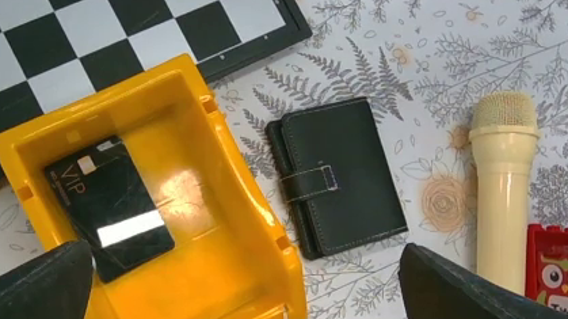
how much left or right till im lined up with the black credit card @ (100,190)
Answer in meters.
It's 0.099 meters left.
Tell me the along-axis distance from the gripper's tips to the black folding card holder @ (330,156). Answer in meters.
About 0.181 meters, forward only.
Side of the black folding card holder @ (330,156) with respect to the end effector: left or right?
It's right for the black folding card holder @ (330,156).
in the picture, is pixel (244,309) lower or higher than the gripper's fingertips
In the picture, pixel (244,309) appears lower than the gripper's fingertips.
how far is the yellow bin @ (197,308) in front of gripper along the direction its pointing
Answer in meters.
That'd be 0.089 meters.
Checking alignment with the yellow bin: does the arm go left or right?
Should be left.
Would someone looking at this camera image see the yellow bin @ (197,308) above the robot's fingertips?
No.
